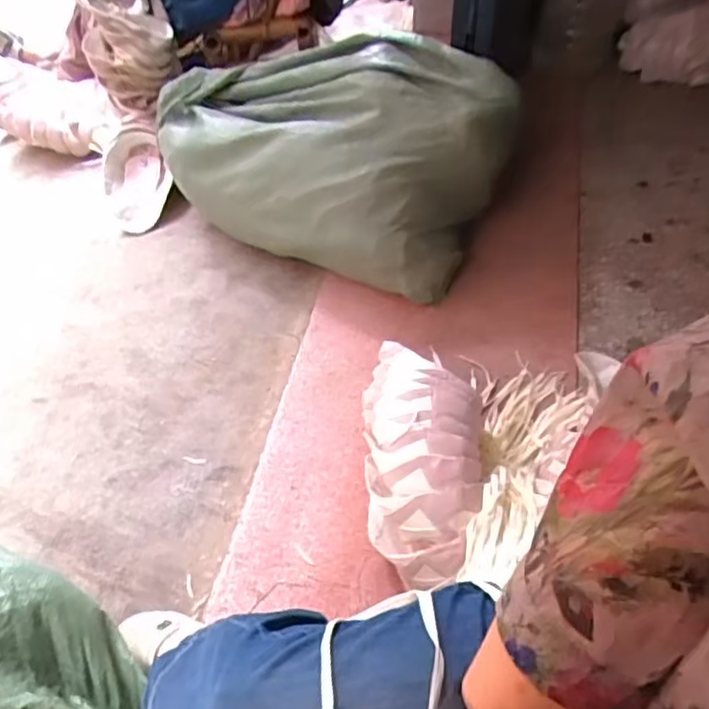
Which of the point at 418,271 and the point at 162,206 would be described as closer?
the point at 418,271

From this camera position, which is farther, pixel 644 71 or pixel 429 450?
pixel 644 71

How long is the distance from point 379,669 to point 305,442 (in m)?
0.650

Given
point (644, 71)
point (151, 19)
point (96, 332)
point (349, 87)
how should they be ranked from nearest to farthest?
point (349, 87), point (96, 332), point (151, 19), point (644, 71)

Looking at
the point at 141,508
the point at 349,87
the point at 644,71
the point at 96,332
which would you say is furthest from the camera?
the point at 644,71

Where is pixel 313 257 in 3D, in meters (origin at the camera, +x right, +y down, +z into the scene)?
(-0.082, -0.194, 1.239)

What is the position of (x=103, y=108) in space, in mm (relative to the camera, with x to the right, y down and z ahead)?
(-633, -620, 1560)

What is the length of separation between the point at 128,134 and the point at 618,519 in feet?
4.934

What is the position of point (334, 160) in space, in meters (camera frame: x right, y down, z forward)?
(-0.036, -0.355, 1.131)

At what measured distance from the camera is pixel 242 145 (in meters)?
1.208

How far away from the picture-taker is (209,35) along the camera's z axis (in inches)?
64.10

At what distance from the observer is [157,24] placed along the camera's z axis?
149.4 centimetres

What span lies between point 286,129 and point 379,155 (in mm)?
199

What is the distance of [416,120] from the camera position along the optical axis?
108.8cm

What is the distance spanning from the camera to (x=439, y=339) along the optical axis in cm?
118.2

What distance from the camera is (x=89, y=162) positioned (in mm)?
1667

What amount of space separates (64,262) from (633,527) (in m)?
1.439

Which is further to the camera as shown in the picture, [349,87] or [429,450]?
[349,87]

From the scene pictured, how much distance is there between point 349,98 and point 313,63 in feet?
0.349

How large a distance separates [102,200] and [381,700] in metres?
1.395

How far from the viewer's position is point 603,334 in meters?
1.163

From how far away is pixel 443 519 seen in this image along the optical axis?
80.8 cm

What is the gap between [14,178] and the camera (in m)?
1.791
